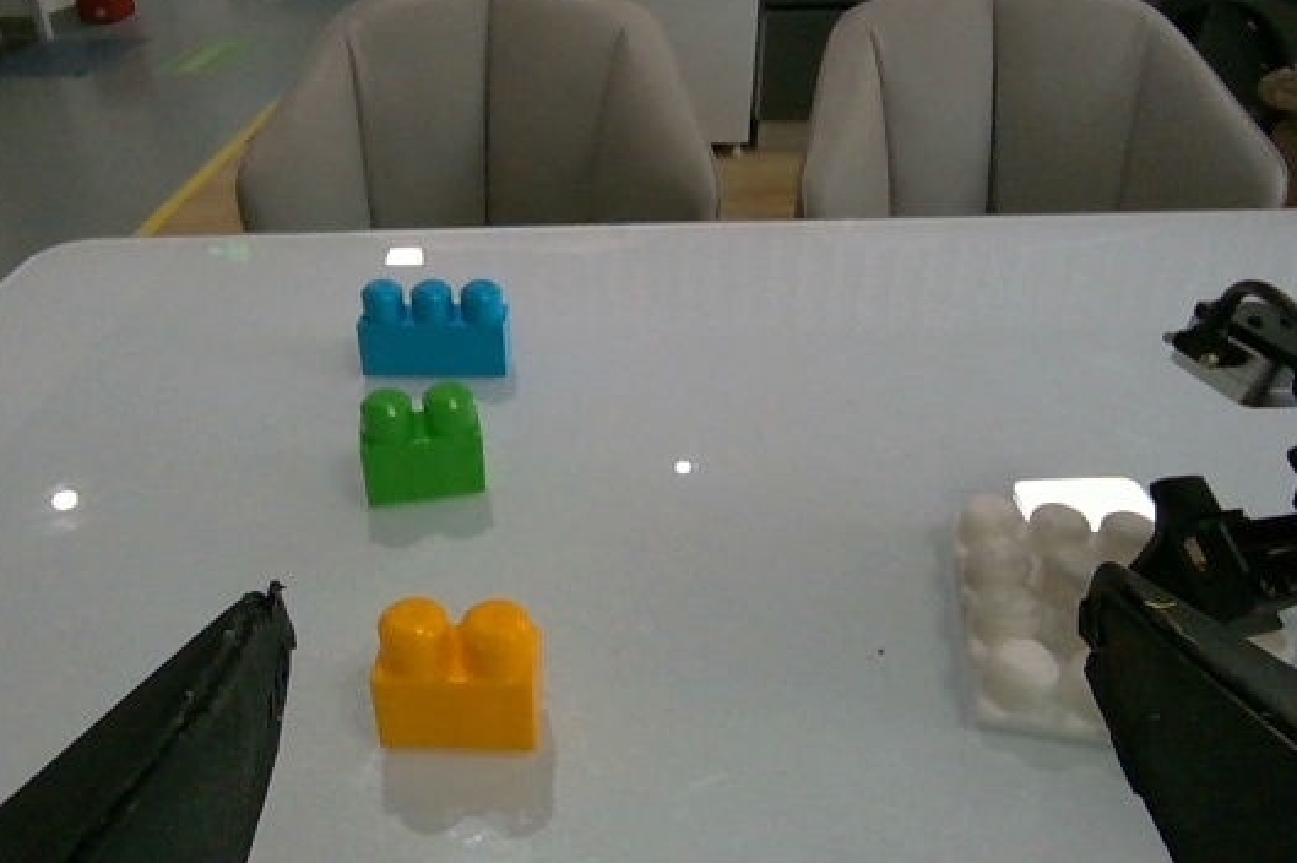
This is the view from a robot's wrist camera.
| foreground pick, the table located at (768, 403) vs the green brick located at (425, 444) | green brick |
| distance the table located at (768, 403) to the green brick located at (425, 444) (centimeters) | 22.8 |
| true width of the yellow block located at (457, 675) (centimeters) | 6.4 |
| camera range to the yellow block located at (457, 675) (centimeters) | 36.9 |
